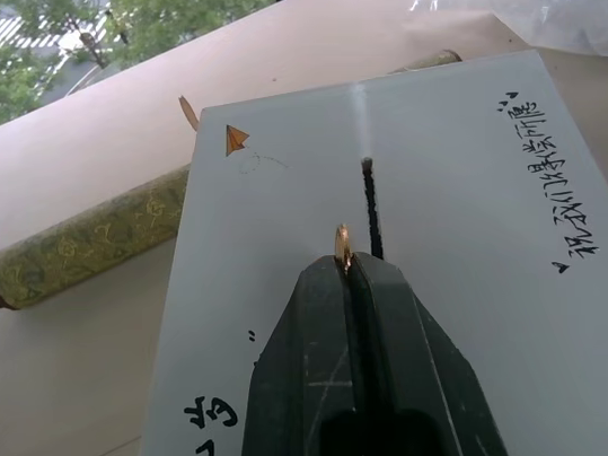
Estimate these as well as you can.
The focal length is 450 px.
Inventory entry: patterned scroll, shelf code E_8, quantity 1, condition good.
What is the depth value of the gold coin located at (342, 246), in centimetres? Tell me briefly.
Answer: About 10.7 cm from the camera.
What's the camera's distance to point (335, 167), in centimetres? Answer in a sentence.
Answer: The depth is 13.3 cm.
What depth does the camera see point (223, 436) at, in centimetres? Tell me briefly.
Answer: 9.3 cm, roughly.
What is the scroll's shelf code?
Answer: The scroll's shelf code is E_8.
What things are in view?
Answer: There is a pale board with a dark slot and handwriting, a dark gripper holding a small gold-coloured disc, a patterned roll, some clear plastic and green trees outside.
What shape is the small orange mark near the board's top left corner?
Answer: It is shaped like a pointed paper plane or arrowhead.
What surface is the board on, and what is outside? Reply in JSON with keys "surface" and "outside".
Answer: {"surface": "pale, beige-pink surface", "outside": "green trees"}
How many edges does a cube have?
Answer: Twelve edges
